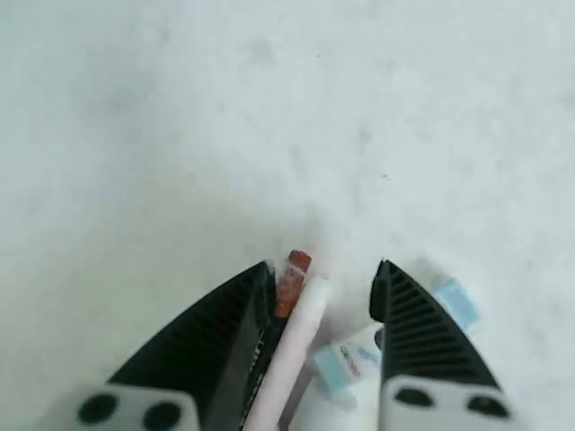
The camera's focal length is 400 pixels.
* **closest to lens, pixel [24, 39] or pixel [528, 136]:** Pixel [528, 136].
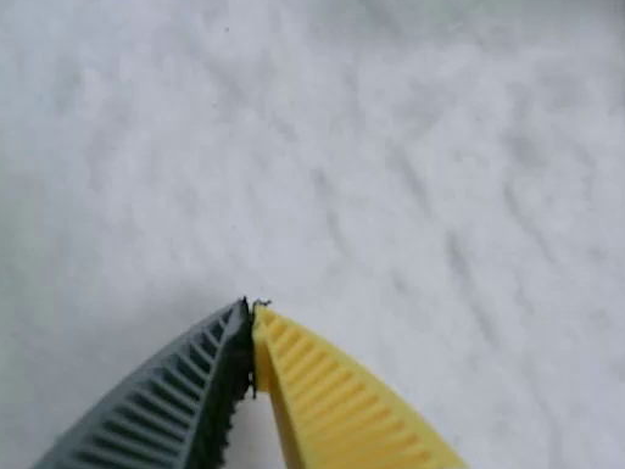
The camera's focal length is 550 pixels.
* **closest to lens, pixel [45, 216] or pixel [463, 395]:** Pixel [463, 395].
